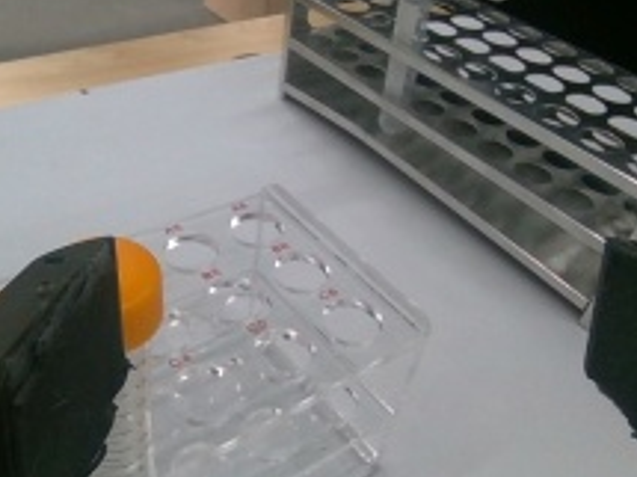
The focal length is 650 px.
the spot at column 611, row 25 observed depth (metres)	1.16
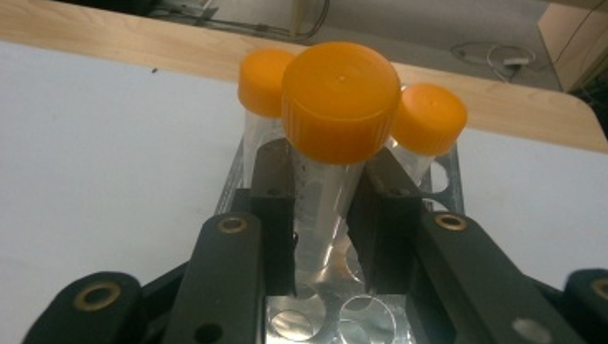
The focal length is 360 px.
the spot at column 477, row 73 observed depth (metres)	1.55
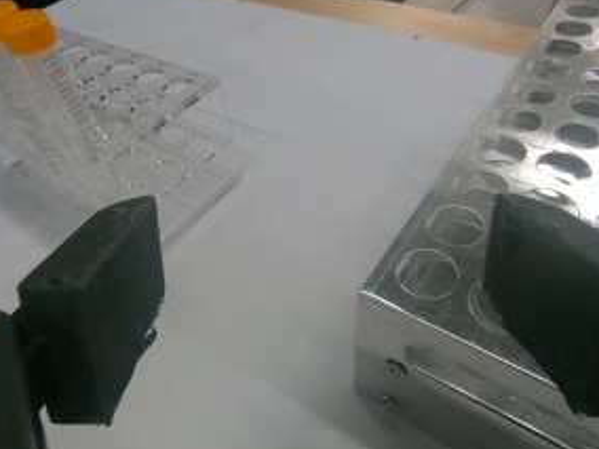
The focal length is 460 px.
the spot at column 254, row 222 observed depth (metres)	0.27
